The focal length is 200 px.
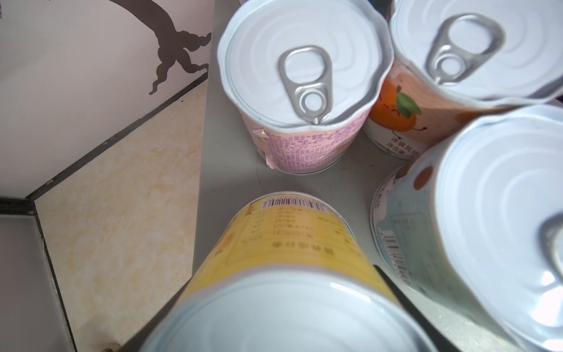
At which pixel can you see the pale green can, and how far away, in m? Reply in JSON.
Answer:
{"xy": [405, 225], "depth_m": 0.084}

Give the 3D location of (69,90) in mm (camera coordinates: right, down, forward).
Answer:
(-490, -164, 447)

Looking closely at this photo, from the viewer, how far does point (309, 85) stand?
0.079m

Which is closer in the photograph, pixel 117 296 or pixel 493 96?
pixel 493 96

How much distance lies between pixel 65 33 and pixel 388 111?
1.958 ft

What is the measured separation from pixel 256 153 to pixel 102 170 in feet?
2.059

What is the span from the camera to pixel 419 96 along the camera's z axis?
0.084 m

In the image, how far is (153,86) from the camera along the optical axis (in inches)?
21.92

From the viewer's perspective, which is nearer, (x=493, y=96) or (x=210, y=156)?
(x=493, y=96)

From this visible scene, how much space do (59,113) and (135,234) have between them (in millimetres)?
321

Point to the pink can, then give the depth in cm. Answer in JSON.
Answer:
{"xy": [304, 146], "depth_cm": 8.7}

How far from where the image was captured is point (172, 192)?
50.8 centimetres

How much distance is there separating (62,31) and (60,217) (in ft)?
1.393

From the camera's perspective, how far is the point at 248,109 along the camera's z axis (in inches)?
3.14

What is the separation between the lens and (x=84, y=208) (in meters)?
0.517

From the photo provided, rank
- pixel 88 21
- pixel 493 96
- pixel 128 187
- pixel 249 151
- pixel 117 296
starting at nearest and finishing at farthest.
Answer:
1. pixel 493 96
2. pixel 249 151
3. pixel 88 21
4. pixel 117 296
5. pixel 128 187

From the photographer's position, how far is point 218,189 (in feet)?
0.446

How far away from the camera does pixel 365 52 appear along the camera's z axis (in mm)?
83

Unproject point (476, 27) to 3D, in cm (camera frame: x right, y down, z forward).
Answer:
(7.8, -5.3, 8.0)

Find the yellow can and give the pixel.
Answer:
[292, 240]
